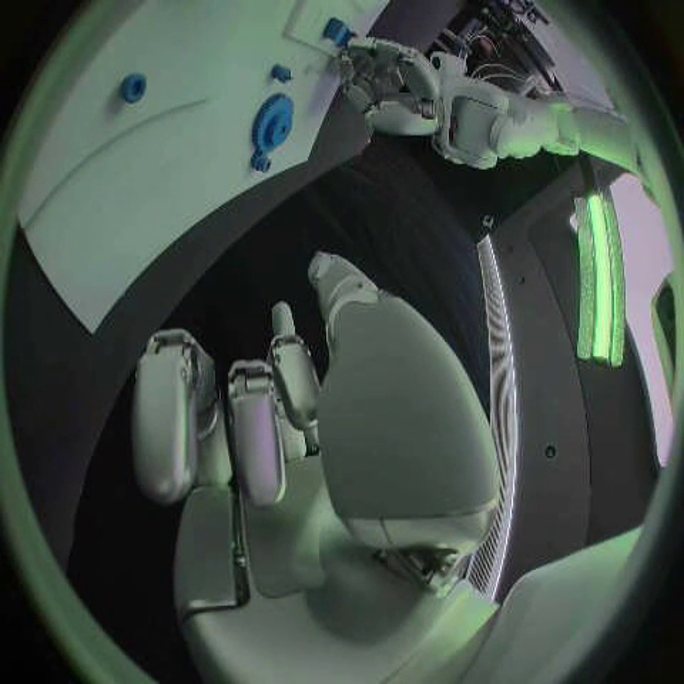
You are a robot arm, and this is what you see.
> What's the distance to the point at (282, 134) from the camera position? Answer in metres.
0.170m
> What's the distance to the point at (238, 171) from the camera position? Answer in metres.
0.174m
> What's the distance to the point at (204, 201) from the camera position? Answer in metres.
0.155m
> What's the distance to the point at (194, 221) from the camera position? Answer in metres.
0.158m
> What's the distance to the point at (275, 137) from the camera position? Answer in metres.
0.164m
